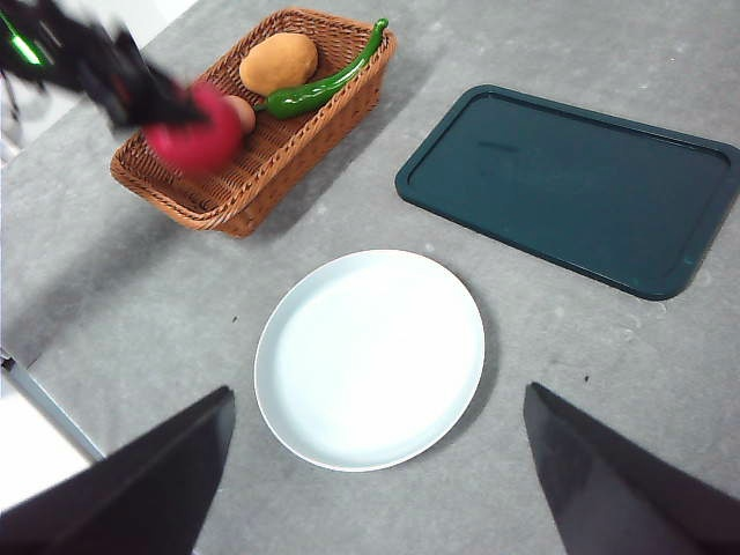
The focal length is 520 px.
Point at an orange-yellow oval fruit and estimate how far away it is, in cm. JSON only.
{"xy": [278, 64], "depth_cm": 57.5}
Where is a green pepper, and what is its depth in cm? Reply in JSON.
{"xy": [327, 79], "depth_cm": 55.7}
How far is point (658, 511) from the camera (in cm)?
7.3
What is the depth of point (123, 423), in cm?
44.8
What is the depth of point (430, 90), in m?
0.578
